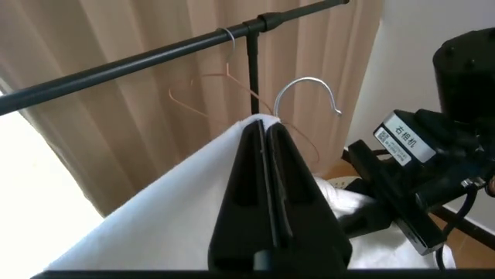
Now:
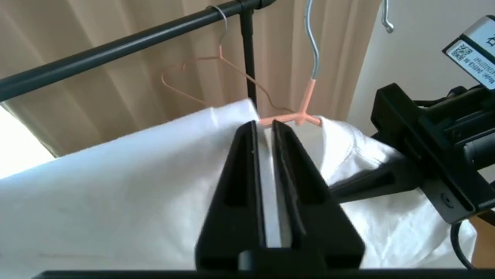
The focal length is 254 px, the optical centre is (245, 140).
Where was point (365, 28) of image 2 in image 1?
[363, 51]
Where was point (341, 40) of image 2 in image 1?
[340, 62]
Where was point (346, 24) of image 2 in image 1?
[345, 47]
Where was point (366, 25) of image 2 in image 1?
[364, 49]
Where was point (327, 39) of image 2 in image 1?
[327, 60]
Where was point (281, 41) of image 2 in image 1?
[284, 61]
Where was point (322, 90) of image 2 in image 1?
[322, 109]
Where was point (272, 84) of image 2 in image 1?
[274, 102]
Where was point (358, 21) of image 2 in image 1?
[356, 45]
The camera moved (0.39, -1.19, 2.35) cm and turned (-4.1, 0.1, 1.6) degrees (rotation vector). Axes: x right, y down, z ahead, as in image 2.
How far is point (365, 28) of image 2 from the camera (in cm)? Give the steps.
In image 1: (363, 51)
Lens distortion: small
Without the rotation = (363, 51) rotated by (4.1, -0.1, -1.6) degrees = (363, 27)
Shift in x = 363 - 365 = -2 px, too small to triangulate
Estimated depth ≈ 86.8 cm
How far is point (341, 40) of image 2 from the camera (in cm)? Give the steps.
In image 1: (340, 62)
Lens distortion: small
Without the rotation = (340, 62) rotated by (4.1, -0.1, -1.6) degrees = (339, 39)
Shift in x = 339 - 341 = -2 px, too small to triangulate
Estimated depth ≈ 81.6 cm
